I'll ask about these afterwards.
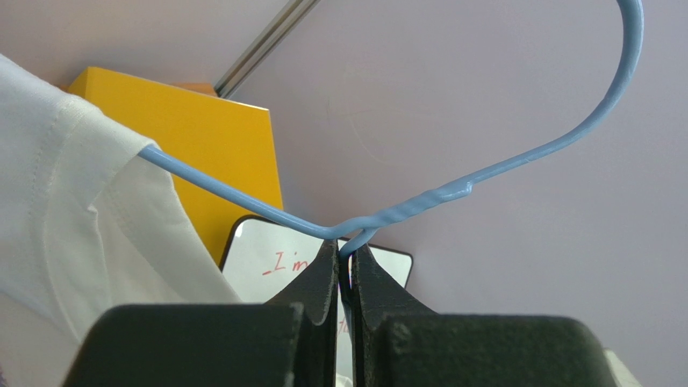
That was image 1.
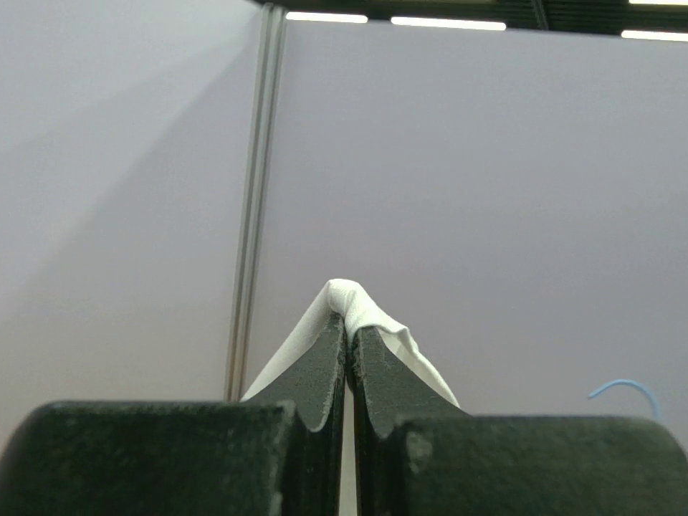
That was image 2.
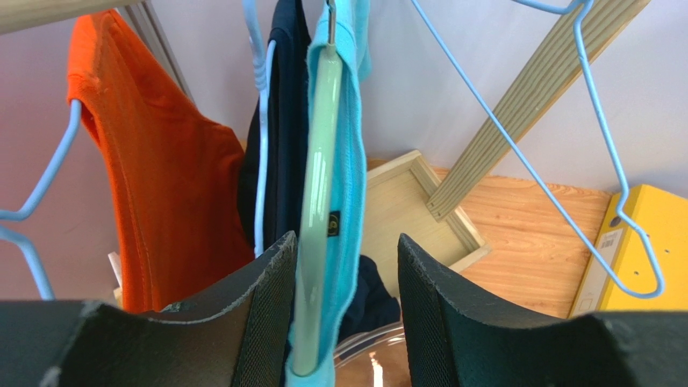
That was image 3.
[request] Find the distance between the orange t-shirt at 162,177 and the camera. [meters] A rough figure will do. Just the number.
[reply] 0.31
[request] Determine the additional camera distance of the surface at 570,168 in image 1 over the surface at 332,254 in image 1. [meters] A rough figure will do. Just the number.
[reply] 0.43
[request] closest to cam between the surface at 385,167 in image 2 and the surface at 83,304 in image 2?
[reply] surface at 83,304 in image 2
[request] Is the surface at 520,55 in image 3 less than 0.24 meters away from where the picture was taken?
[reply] No.
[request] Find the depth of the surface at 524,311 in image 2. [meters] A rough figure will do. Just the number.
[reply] 0.68
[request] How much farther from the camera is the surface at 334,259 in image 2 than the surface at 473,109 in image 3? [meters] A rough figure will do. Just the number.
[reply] 0.23
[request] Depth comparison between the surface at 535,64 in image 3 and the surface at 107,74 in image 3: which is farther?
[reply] surface at 535,64 in image 3
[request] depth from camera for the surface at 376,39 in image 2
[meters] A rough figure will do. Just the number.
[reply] 0.72
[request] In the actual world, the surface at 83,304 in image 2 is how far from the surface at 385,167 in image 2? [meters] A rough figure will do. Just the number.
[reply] 0.48
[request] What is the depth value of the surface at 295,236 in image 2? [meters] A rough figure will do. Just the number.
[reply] 0.84
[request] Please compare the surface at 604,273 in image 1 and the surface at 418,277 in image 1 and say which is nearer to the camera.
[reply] surface at 604,273 in image 1
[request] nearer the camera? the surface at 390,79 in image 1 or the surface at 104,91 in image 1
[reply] surface at 104,91 in image 1
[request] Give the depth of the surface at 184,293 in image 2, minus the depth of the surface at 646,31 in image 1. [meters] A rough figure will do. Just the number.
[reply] 0.32
